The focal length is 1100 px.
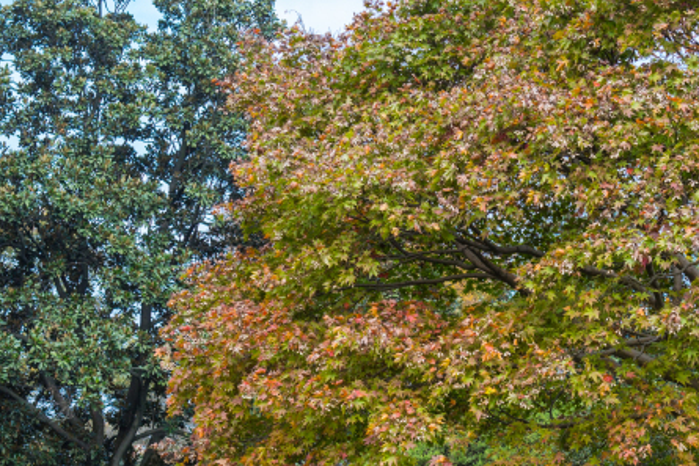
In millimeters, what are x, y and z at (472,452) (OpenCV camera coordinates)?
(1867, 3366, 16648)

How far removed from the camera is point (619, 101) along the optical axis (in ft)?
28.1

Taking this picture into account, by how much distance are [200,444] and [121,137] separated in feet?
44.7

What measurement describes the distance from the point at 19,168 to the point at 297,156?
520 inches

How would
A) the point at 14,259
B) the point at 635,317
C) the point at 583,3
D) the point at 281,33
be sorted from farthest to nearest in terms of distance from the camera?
the point at 14,259 > the point at 281,33 > the point at 583,3 > the point at 635,317

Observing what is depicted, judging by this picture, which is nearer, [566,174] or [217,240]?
[566,174]

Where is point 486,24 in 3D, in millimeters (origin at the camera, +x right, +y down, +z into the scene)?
(1334, -2023, 10773)

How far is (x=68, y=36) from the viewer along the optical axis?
23.4 m

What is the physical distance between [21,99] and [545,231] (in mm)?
15523

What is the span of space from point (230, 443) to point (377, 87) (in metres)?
3.74

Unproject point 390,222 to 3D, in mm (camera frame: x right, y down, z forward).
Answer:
(337, -87, 8953)

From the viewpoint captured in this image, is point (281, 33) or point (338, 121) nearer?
point (338, 121)

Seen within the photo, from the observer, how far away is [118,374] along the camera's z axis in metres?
20.5

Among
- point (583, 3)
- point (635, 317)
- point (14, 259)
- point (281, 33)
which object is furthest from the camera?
point (14, 259)

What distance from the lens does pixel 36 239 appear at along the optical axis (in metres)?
22.4

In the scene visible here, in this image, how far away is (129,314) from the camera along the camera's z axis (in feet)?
73.1

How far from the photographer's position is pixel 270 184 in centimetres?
1005

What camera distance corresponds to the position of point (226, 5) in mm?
23943

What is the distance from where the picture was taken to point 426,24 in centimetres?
1084

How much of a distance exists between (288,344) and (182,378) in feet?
6.58

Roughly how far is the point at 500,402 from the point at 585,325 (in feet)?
2.96

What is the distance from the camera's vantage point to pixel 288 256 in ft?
32.6
